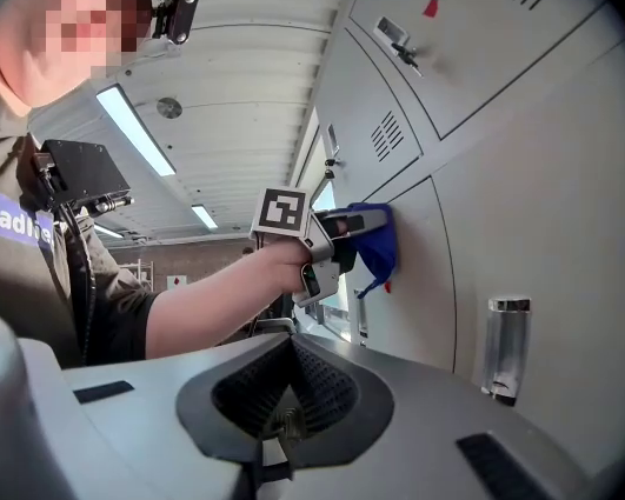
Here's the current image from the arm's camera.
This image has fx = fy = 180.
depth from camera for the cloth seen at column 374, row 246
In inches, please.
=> 10.2 inches
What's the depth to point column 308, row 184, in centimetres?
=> 261.5 centimetres
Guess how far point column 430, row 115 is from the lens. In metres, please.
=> 0.173 metres
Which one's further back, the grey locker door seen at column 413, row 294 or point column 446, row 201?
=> the grey locker door seen at column 413, row 294
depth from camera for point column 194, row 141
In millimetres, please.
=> 1625 millimetres
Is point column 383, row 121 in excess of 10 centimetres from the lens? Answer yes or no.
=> yes
